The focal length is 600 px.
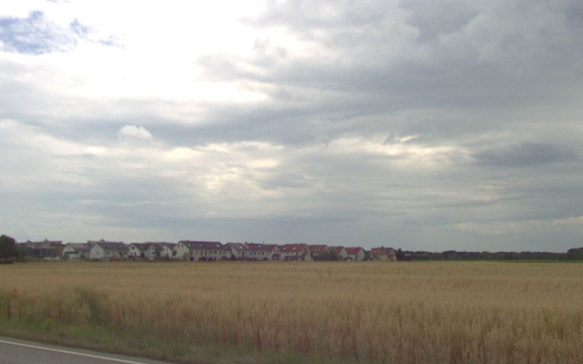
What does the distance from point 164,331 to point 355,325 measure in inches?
139

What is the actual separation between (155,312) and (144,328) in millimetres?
341

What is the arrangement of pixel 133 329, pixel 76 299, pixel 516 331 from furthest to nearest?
1. pixel 76 299
2. pixel 133 329
3. pixel 516 331

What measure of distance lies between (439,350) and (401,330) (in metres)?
0.80

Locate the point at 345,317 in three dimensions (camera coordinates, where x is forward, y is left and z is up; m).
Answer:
(10.17, -0.91, -2.22)

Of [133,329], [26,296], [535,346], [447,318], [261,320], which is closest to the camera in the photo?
[535,346]

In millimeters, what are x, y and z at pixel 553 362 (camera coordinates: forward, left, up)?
(7587, -3225, -2183)

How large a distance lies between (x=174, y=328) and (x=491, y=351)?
223 inches

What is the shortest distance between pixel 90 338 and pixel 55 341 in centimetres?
72

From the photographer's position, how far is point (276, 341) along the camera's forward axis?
960cm

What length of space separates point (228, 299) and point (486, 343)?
586cm

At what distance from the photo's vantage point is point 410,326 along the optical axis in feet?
30.3

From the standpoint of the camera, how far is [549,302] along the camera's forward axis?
10.4 metres

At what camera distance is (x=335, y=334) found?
30.2 feet

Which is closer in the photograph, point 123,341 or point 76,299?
point 123,341

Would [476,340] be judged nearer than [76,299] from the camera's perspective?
Yes

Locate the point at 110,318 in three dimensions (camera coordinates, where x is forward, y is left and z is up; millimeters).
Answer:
(12468, 3878, -2828)

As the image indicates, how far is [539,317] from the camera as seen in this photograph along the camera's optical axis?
8.42 metres

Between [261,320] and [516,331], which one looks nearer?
[516,331]

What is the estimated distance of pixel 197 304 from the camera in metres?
11.4

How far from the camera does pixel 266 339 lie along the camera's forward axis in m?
9.61

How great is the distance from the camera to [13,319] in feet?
44.5

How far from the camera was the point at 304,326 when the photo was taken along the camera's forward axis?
960 cm
